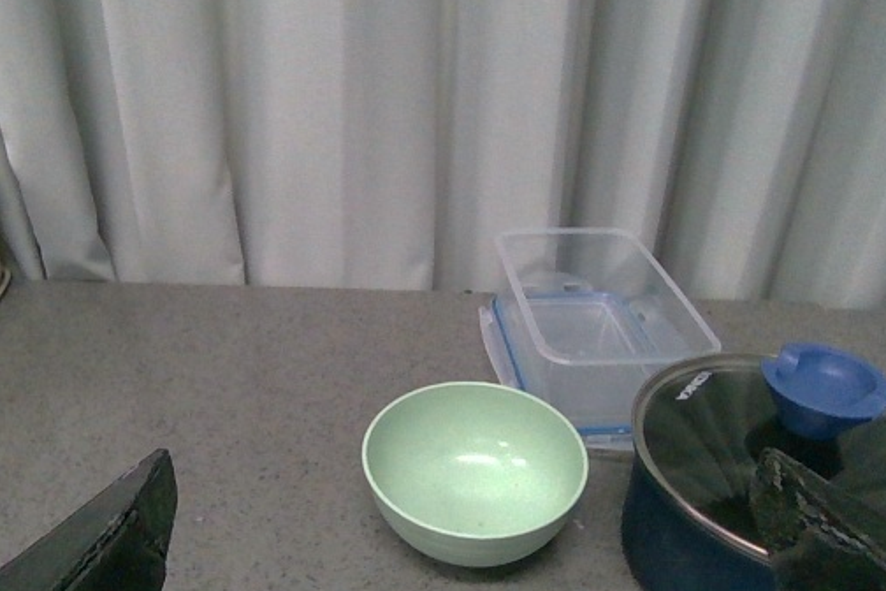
What is the lateral distance, with direction, from the gripper tips to the dark blue pot at 700,563, in centimetres? -> right 14.5
How far forward must the end effector still travel before its fingertips come level with the dark blue pot at 700,563, in centimetres? Digits only. -> 16.2
Which one, up or down in the camera frame, makes the tool point straight at the dark blue pot at 700,563? -> down
